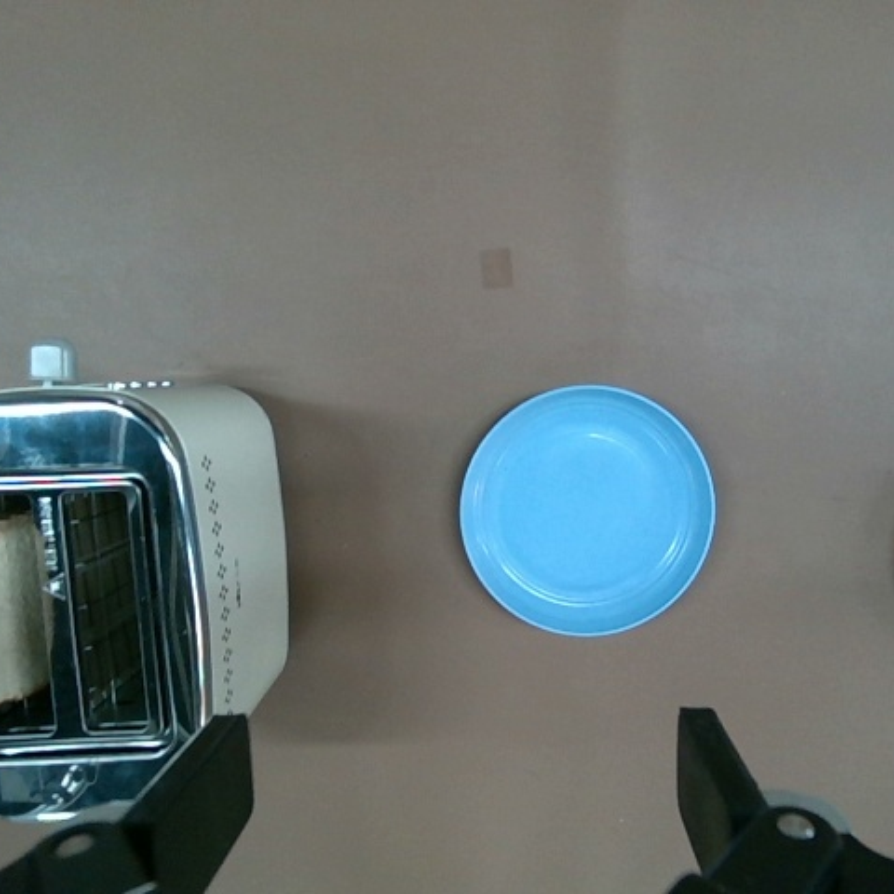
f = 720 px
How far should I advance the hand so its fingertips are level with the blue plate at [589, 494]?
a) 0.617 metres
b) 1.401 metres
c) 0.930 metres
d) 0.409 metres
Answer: d
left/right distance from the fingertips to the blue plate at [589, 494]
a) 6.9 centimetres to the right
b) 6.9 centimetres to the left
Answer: a
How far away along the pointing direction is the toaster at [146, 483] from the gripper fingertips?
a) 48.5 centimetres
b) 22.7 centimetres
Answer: b
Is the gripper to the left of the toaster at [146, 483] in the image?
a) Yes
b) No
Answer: b
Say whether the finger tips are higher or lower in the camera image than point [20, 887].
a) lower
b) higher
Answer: b
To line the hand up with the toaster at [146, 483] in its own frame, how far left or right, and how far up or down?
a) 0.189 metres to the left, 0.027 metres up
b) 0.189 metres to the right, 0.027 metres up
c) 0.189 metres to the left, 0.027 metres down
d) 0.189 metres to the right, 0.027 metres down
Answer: a
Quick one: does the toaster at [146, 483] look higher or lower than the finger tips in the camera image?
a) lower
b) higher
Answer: b
